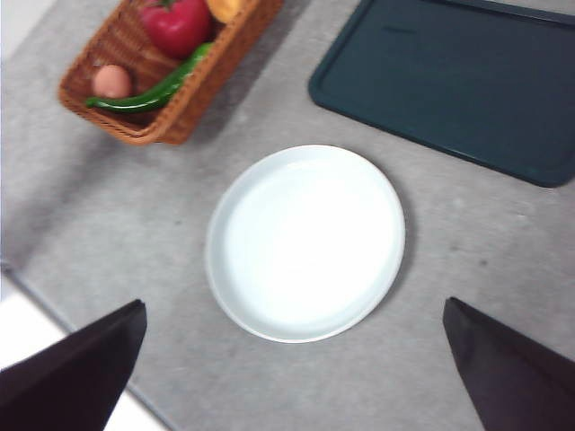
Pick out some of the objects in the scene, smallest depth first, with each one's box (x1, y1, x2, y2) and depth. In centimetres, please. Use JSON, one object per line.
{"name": "dark green tray", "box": [309, 0, 575, 187], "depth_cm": 37.8}
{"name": "white plate", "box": [207, 145, 405, 343], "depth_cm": 38.2}
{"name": "green chili pepper", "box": [85, 43, 212, 113], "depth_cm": 44.0}
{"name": "red tomato", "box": [140, 0, 212, 59], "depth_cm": 46.9}
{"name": "brown egg", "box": [92, 65, 131, 99], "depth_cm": 49.6}
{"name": "brown wicker basket", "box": [58, 0, 283, 145], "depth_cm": 51.9}

